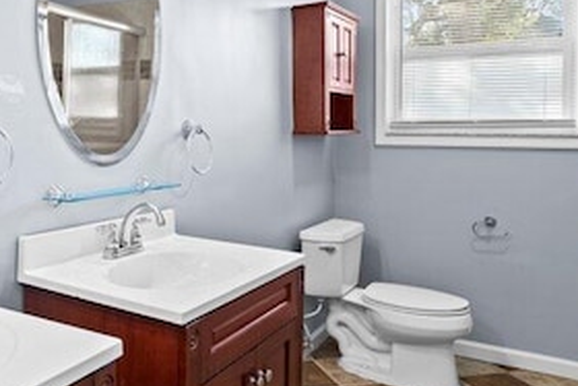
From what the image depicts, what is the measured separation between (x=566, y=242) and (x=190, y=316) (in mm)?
2490

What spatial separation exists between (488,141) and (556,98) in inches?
15.0

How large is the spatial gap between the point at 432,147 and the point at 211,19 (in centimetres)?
164

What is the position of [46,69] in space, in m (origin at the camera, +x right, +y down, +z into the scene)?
(-0.65, -0.33, 1.33)

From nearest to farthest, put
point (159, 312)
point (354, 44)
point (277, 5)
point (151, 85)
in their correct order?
point (159, 312) < point (151, 85) < point (277, 5) < point (354, 44)

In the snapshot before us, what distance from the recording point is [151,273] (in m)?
1.60

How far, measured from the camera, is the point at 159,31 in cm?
177

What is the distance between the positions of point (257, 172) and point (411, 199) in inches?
45.6

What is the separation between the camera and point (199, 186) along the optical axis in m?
2.07

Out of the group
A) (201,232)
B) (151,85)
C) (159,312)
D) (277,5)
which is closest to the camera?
(159,312)

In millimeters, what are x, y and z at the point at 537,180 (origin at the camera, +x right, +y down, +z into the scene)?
(1223, -92, 3101)

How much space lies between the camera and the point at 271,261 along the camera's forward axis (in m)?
1.56

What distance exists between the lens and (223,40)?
7.16 feet

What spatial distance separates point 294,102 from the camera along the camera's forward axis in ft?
9.20

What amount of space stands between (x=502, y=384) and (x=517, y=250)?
667 millimetres

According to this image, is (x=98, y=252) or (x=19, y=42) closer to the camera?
(x=19, y=42)

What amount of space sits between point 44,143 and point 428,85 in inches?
96.3

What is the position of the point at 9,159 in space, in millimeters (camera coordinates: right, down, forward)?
(-702, -80, 1242)

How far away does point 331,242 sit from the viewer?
2852mm

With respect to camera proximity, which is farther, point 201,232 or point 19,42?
point 201,232

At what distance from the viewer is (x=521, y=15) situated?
10.1 feet

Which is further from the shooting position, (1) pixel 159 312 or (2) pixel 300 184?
(2) pixel 300 184

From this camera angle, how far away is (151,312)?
1.15m
